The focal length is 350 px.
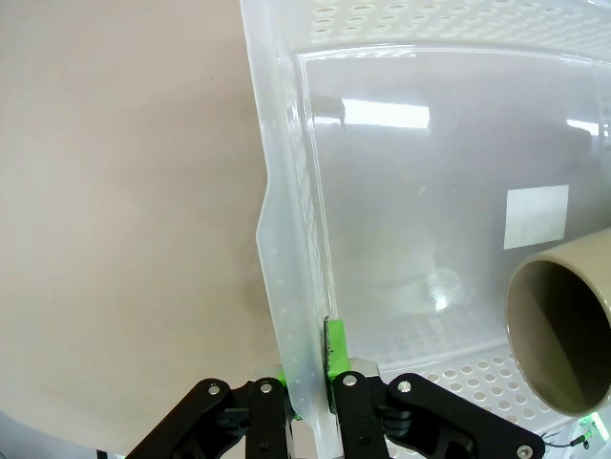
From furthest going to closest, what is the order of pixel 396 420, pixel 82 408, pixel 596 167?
pixel 82 408 → pixel 596 167 → pixel 396 420

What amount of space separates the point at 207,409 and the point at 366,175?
0.14m

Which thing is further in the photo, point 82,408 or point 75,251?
point 82,408

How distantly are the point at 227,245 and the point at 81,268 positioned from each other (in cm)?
11.3

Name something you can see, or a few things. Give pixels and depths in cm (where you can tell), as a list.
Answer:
- tan-brown cup (558,331)
- white label (534,216): 18.5 cm
- basket (286,238): 9.2 cm

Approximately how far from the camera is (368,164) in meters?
0.18

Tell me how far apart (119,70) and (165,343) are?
0.18 meters

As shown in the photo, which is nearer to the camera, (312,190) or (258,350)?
(312,190)

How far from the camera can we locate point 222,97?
0.556 feet

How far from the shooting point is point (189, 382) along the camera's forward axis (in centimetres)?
23.2

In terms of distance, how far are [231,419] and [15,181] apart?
0.23m

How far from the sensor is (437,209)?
0.19m

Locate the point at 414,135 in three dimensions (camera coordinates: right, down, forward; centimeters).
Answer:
(5.9, -5.2, 17.3)

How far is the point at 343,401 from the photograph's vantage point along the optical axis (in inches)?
3.39

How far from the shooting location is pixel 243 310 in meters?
0.21

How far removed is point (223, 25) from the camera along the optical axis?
0.514ft

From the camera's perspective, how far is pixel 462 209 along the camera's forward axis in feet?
0.61

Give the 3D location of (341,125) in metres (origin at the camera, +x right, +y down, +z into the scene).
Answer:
(0.019, -0.056, 0.173)
